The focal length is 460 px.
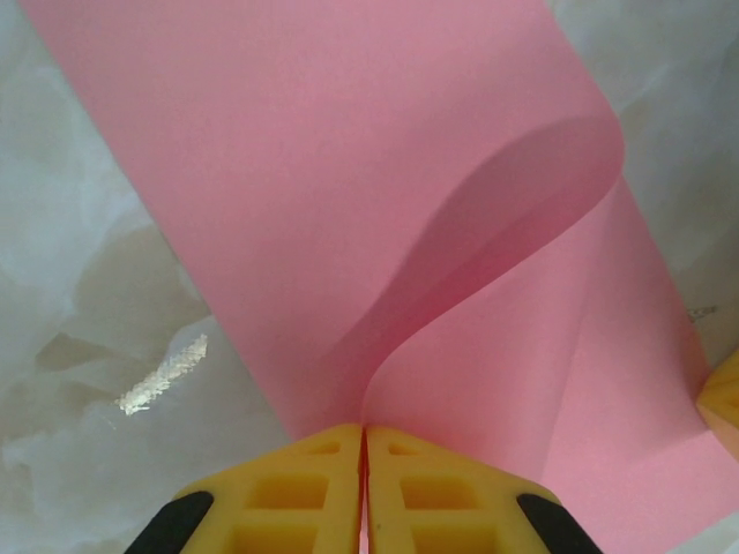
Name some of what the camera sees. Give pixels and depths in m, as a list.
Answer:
- paper (323,172): 0.096 m

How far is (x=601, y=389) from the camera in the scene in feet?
0.357

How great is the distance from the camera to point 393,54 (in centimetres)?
9.4

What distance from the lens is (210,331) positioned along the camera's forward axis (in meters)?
0.099

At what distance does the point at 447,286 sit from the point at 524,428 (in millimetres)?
40

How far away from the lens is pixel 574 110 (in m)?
0.100

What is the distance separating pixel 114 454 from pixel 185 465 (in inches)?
0.62

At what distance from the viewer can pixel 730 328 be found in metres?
0.110

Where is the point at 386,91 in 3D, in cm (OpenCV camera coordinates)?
(0.5, -4.0, 9.5)

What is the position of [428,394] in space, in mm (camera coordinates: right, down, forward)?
(15, 26, 104)

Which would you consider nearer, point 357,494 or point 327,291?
point 357,494

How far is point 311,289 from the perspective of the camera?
0.099m

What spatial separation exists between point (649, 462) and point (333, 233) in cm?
9.7

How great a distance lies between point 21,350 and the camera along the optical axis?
0.096 meters

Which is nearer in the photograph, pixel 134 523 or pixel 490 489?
pixel 490 489

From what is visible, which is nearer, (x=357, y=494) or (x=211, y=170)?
(x=357, y=494)

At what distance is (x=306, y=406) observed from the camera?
0.103 metres

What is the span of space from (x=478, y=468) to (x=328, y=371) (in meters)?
0.041
